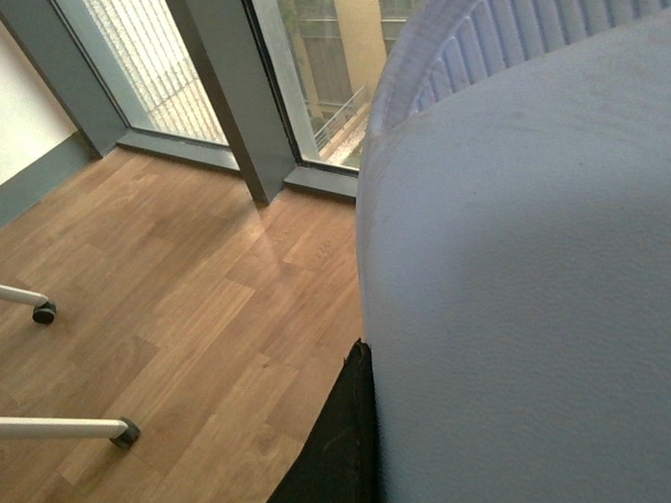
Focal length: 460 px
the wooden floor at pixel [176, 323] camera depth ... 101.3 cm
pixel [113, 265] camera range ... 118.6 cm
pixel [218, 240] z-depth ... 117.6 cm
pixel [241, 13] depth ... 95.7 cm
